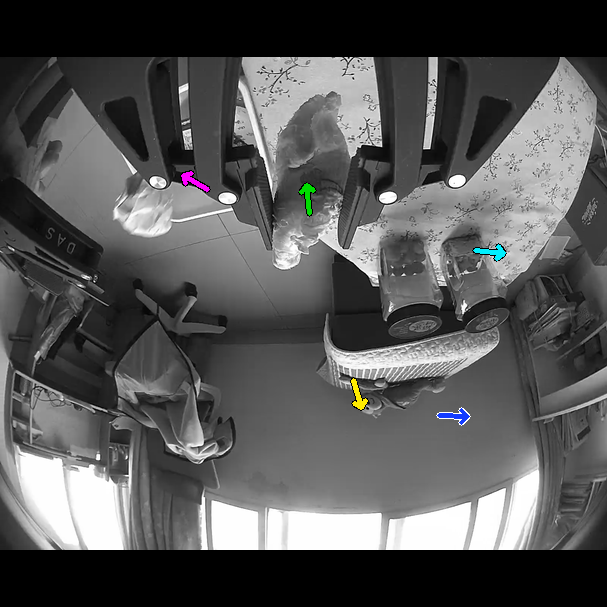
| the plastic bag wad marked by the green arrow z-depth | 9.1 centimeters |
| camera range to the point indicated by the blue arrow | 87.9 centimeters |
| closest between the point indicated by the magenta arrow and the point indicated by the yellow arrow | the point indicated by the magenta arrow |
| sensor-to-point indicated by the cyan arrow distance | 37.6 centimeters |
